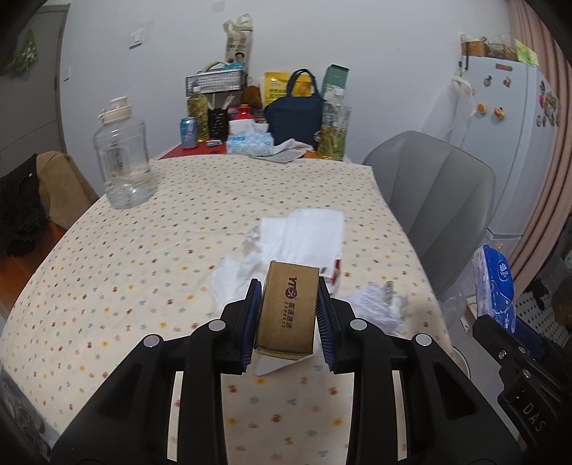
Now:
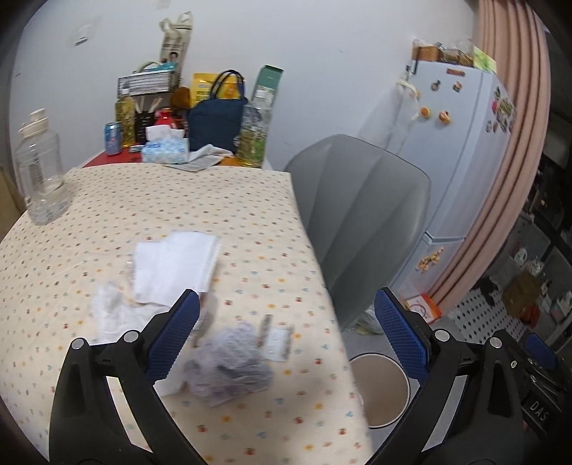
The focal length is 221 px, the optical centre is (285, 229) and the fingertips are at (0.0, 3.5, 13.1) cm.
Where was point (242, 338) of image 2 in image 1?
[373, 296]
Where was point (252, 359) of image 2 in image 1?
[387, 312]
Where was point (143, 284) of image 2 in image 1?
[271, 256]
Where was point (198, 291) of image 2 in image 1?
[335, 258]
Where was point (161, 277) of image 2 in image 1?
[292, 248]
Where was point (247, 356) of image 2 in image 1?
[382, 310]
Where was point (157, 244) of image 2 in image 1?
[283, 219]
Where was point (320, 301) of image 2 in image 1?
[420, 275]
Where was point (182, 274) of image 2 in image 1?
[316, 244]
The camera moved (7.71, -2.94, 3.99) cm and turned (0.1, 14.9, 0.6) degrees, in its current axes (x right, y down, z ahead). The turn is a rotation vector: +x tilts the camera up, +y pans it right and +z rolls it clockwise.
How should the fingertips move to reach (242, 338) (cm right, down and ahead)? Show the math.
In image 1: (373, 296)
Lens distortion: too large to triangulate
Depth ≈ 18.1 cm
Right of the camera ≈ -4.0 cm
Down from the camera ≈ 10.0 cm
From the fingertips = (right, down, depth) − fingertips = (-4.0, 10.0, 18.1) − (0.0, 3.5, 13.1) = (-4.0, 6.5, 5.0) cm
Between the fingers? no
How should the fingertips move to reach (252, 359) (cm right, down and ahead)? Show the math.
In image 1: (387, 312)
Lens distortion: too large to triangulate
Depth ≈ 16.5 cm
Right of the camera ≈ -2.8 cm
Down from the camera ≈ 11.2 cm
From the fingertips = (right, down, depth) − fingertips = (-2.8, 11.2, 16.5) − (0.0, 3.5, 13.1) = (-2.8, 7.7, 3.4) cm
Between the fingers? no
